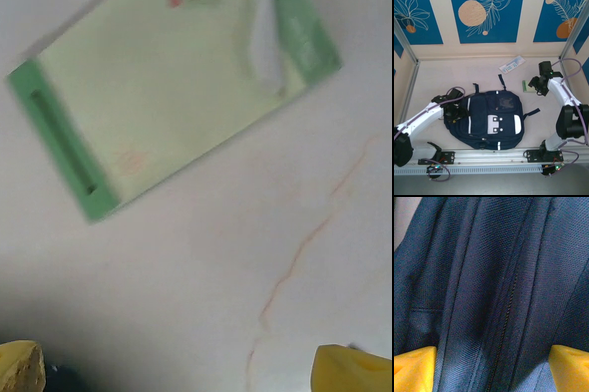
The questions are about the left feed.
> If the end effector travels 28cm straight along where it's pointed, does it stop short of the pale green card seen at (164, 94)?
no
